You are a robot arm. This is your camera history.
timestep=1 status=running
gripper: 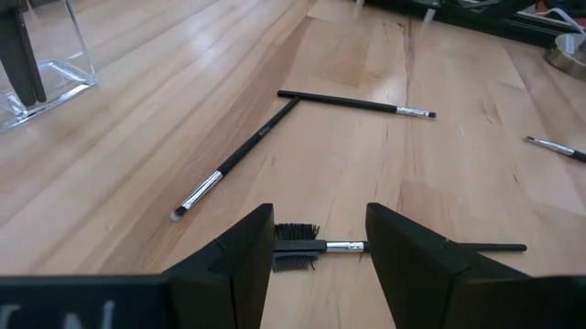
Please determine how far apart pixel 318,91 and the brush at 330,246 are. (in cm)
15.8 cm

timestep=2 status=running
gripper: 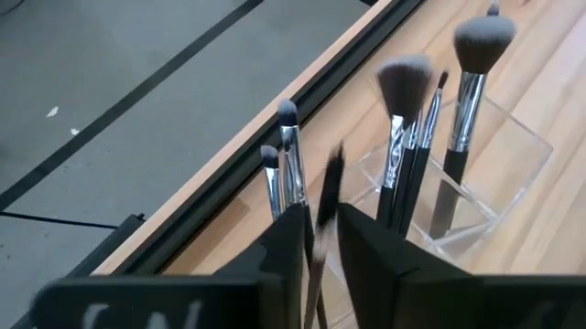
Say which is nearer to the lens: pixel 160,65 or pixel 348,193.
pixel 348,193

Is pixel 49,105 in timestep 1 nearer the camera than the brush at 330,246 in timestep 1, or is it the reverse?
the brush at 330,246 in timestep 1

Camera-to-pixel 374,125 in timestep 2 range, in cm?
25.5 cm

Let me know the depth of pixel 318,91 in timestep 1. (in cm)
27.1 cm

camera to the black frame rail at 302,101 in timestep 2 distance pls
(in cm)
25.7 cm

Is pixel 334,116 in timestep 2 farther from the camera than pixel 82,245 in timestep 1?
yep

